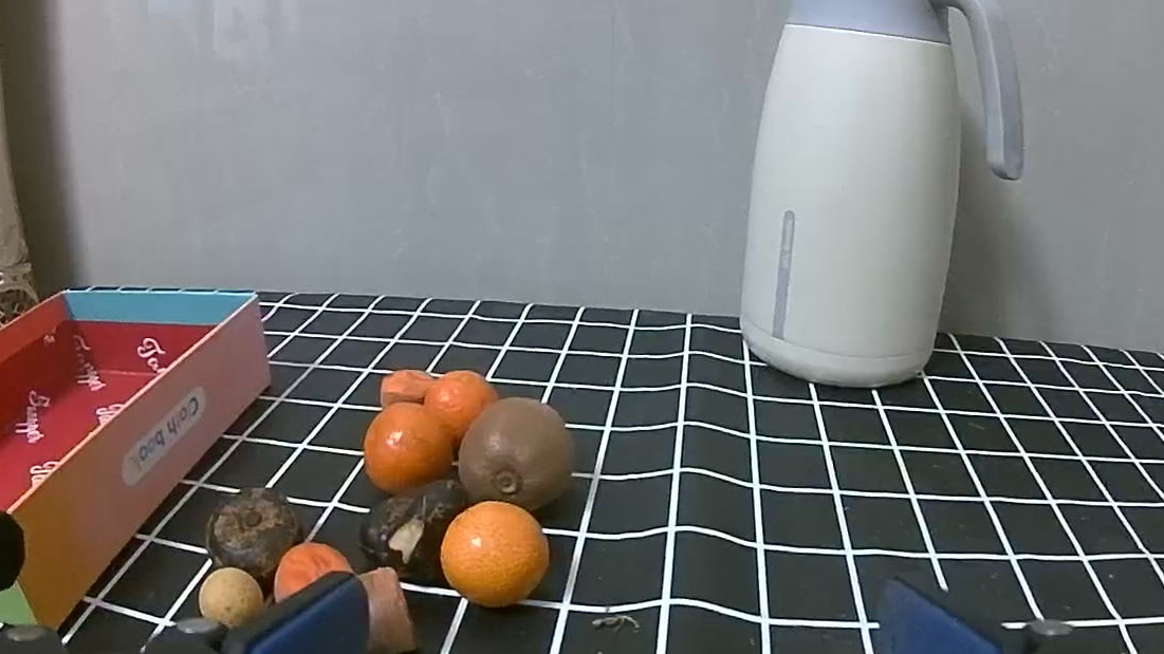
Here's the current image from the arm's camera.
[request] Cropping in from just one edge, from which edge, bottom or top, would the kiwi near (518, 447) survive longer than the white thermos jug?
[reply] top
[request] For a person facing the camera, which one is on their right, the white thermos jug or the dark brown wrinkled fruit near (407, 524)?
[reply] the dark brown wrinkled fruit
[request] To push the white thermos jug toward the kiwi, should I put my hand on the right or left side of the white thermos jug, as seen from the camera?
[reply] right
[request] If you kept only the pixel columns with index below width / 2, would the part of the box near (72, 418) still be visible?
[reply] yes
